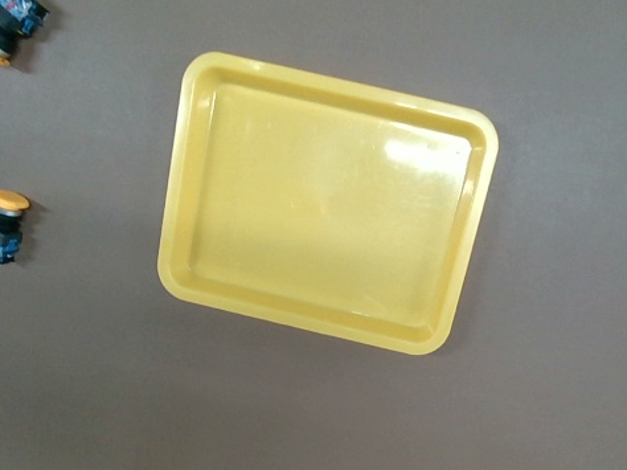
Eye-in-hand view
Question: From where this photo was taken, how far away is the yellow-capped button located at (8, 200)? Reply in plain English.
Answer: Maybe 569 mm.

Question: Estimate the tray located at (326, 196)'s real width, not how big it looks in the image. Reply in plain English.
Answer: Maybe 331 mm.

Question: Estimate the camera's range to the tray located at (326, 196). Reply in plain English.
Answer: Approximately 564 mm.

